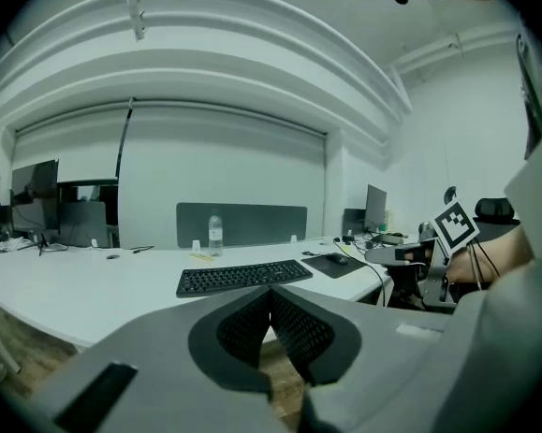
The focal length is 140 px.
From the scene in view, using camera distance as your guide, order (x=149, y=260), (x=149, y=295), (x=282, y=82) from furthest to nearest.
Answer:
(x=282, y=82)
(x=149, y=260)
(x=149, y=295)

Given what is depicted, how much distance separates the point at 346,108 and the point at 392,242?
1316 millimetres

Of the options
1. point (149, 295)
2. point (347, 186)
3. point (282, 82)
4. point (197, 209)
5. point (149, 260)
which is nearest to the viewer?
point (149, 295)

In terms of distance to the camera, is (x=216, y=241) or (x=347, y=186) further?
(x=347, y=186)

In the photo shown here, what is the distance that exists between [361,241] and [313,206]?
55.1cm

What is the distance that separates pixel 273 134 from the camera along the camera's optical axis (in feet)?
3.668

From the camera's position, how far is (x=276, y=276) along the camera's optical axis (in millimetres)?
462

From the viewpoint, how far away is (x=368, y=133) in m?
1.423

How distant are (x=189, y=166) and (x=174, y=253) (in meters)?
0.611

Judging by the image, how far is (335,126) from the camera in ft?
3.865

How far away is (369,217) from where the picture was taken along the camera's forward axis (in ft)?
3.569

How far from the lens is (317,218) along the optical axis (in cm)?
137.5

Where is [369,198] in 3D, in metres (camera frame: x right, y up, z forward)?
(0.823, 0.145, 1.039)

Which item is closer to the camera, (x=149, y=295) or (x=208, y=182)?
(x=149, y=295)

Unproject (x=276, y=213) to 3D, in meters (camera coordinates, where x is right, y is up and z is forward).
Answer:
(0.035, 0.017, 0.873)

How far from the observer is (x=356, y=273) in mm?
495

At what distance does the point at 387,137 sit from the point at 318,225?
1.639m

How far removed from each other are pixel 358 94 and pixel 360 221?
1.427m

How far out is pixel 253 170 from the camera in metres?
1.078

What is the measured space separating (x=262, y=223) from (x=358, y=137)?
4.867 feet

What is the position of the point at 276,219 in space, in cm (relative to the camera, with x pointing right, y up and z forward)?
(3.5, -1.8, 87.7)

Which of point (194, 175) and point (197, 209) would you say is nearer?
point (197, 209)

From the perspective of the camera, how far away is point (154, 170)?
0.792 metres
